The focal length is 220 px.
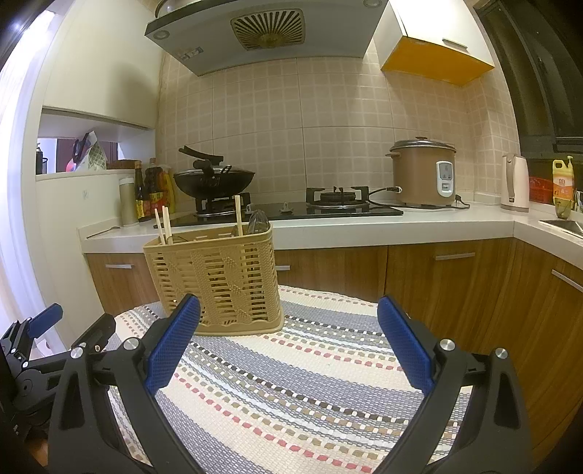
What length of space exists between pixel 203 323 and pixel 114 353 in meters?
0.261

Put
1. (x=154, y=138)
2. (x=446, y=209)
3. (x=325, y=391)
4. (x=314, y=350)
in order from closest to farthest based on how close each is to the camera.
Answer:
1. (x=325, y=391)
2. (x=314, y=350)
3. (x=446, y=209)
4. (x=154, y=138)

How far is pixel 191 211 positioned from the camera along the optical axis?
1.065m

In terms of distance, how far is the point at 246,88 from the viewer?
3.045 ft

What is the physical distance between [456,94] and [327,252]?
1.241 meters

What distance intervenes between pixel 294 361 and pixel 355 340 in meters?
0.083

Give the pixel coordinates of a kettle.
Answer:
(515, 182)

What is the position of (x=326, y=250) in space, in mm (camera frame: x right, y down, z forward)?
(79, 30, 491)

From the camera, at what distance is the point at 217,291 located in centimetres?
27.7

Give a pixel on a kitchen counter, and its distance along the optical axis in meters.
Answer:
(364, 230), 0.461 meters

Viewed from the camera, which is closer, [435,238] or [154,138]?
[435,238]

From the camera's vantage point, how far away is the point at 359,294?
0.517 m

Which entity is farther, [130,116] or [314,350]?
[130,116]

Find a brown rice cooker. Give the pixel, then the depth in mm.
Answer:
(422, 171), 656 mm

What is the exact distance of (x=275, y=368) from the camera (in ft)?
0.749

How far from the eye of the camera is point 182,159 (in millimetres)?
1040

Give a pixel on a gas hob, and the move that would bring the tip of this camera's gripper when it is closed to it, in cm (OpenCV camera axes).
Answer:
(335, 199), offset (14.6, -16.1, 59.6)

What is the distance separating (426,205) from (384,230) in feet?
1.208

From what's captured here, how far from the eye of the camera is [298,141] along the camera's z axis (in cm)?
98.1

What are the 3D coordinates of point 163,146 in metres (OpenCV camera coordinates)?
(-0.709, -0.505, 1.027)

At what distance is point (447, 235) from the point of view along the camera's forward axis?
447 mm
